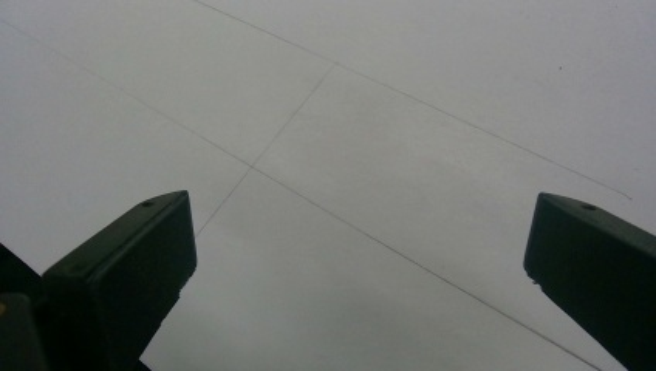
What's the distance between pixel (75, 189) and pixel (503, 246), in mm? Leave out the unit.
243
hey which is further back, pixel (381, 59) or pixel (96, 252)
pixel (381, 59)
Which is nearest the camera out of pixel (75, 189) and pixel (594, 342)?
pixel (594, 342)
